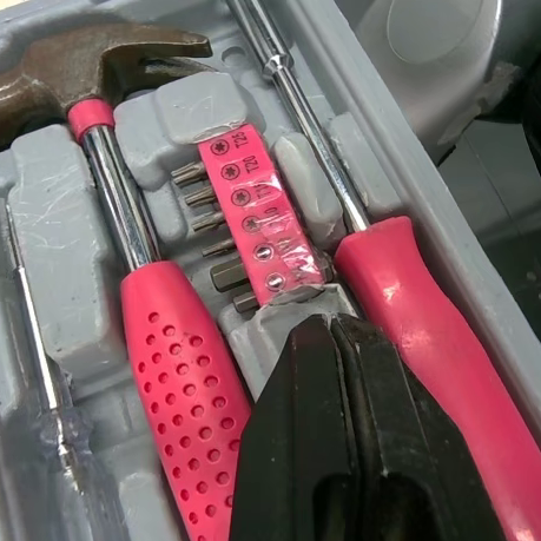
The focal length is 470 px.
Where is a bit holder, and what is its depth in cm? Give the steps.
Position in the image: (252, 213)
Edge pixels: (228, 226), (289, 200)
Size in the image = sqrt((289 - 228)**2 + (226 - 200)**2) = 66 px
True size ~ 1.5 cm
Distance from the camera = focal length * true size / size in the image = 470 * 1.5 / 66 = 10.7 cm
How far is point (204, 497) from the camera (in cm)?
9.3
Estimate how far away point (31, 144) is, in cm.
11.6
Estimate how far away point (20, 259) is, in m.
0.109
